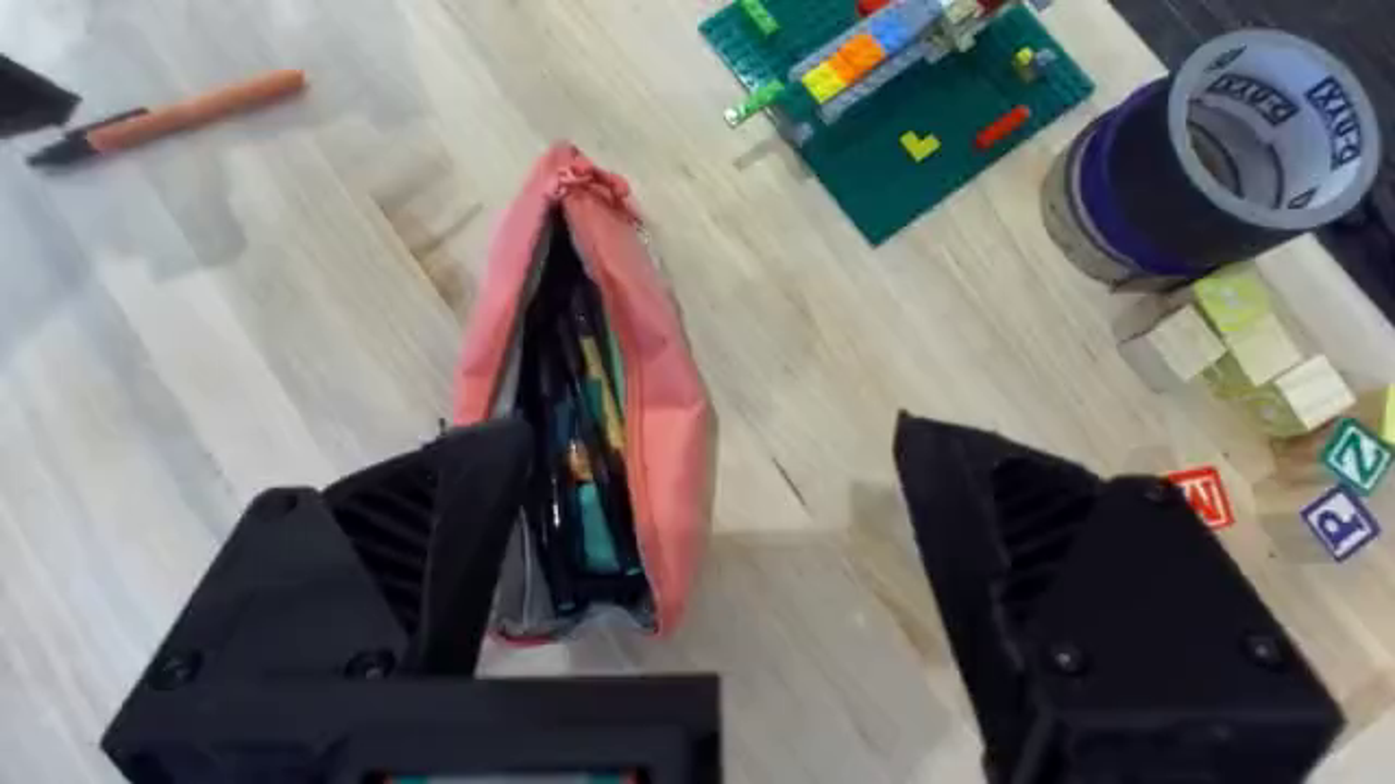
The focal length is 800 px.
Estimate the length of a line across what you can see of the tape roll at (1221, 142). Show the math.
True size ≈ 9.0 cm
Edge pixels: (1170, 74), (1251, 257)
Size in the image = √((1251 - 1170)² + (257 - 74)²) = 200 px
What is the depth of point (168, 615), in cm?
38.5
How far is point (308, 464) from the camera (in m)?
0.40
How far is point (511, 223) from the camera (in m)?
0.34
